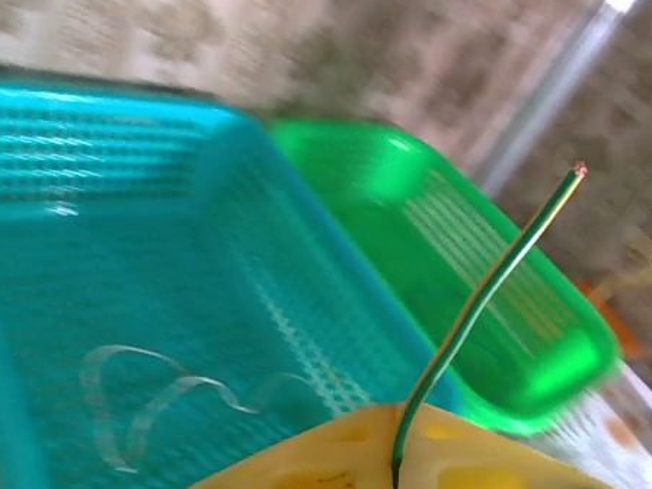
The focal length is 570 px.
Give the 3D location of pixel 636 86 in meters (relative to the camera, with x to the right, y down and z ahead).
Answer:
(0.432, -0.220, 0.738)

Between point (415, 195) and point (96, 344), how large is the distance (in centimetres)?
42.2

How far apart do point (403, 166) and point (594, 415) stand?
36.5 cm

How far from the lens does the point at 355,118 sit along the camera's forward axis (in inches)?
26.97

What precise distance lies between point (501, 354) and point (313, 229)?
27.7 cm

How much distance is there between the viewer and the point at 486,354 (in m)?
0.60

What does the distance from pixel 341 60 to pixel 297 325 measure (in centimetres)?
29.6

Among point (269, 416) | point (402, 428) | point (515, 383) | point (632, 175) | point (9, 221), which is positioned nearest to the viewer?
point (402, 428)

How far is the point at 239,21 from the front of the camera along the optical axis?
1.669 feet

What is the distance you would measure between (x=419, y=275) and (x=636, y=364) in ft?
1.18

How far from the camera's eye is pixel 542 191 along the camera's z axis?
86.2cm

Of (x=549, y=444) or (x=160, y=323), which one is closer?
(x=160, y=323)

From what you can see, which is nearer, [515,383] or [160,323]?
[160,323]

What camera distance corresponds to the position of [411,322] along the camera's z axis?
0.42 metres

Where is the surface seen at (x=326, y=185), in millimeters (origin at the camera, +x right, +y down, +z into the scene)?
(2, -68, 656)

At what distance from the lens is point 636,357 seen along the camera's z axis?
2.444 feet

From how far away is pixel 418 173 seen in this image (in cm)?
70.4

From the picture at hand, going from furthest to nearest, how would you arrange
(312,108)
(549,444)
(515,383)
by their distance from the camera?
(312,108) > (515,383) > (549,444)

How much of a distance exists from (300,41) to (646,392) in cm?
59.9

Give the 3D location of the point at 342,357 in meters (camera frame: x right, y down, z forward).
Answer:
(0.014, 0.086, 0.440)

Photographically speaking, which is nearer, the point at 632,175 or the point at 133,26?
the point at 133,26

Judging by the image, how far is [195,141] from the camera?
0.53m

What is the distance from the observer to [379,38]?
608 millimetres
